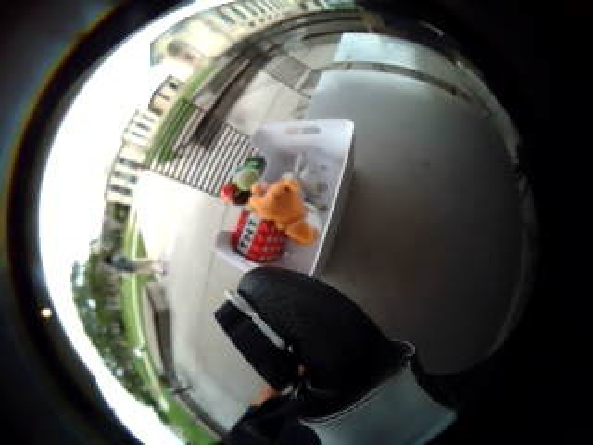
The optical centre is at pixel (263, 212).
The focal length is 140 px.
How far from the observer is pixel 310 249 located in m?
0.363
